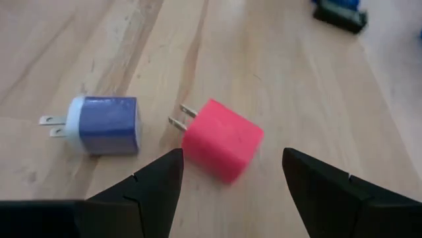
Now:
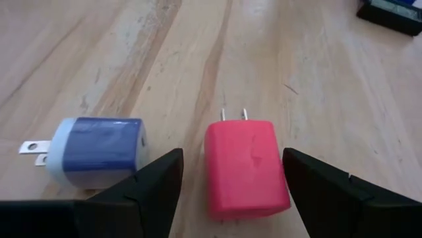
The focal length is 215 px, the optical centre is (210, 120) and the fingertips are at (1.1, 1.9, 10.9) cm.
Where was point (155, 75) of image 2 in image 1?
[144, 65]
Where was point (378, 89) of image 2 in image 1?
[326, 77]
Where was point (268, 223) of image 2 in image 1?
[239, 185]
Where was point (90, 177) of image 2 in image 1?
[101, 143]
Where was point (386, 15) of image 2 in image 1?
[334, 16]
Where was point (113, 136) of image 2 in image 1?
[116, 111]
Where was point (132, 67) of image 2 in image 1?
[122, 59]
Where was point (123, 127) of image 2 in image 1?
[123, 104]
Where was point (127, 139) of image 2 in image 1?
[127, 112]
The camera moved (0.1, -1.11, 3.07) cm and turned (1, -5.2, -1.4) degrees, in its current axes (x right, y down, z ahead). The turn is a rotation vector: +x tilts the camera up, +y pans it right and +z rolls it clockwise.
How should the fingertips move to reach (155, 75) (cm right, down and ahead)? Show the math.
Same point in image 1: (144, 65)
Lens distortion: small
Corrected for the turn = (144, 65) rotated by (-1, 5.2, 1.4) degrees = (166, 69)
Parallax in x = 166 − 155 = 11 px
Pixels from centre = 166 − 210 = -44 px
Depth = (focal length × move right − pixels from centre × move ahead) ÷ parallax = (215 × 0.1 − (-44) × 3.07) ÷ 11 = (21.5 − (-135.08)) ÷ 11 = 156.58 ÷ 11 = 14.2 cm
Right of the camera = (x − centre x) × depth ÷ focal length = (155 − 210) × 14.2 ÷ 215 = -3.6 cm
Down from the camera = (y − centre y) × depth ÷ focal length = (75 − 120) × 14.2 ÷ 215 = -3.0 cm
From the fingertips = (right, down, depth) − fingertips = (-3.6, -3.0, 14.2) − (1.1, 1.9, 10.9) = (-4.7, -4.9, 3.3) cm
Would closing now pinch that exact spot? no
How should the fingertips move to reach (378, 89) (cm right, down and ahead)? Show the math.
Same point in image 1: (326, 77)
Lens distortion: small
Corrected for the turn = (326, 77) rotated by (-1, 5.2, 1.4) degrees = (353, 82)
Parallax in x = 353 − 378 = -25 px
Pixels from centre = 353 − 210 = 143 px
Depth = (focal length × move right − pixels from centre × move ahead) ÷ parallax = (215 × 0.1 − 143 × 3.07) ÷ (-25) = (21.5 − 439.01) ÷ (-25) = -417.51 ÷ (-25) = 16.7 cm
Right of the camera ≈ 13.2 cm
Down from the camera ≈ -2.4 cm
From the fingertips = (right, down, depth) − fingertips = (13.2, -2.4, 16.7) − (1.1, 1.9, 10.9) = (12.1, -4.3, 5.8) cm
Would closing now pinch that exact spot? no
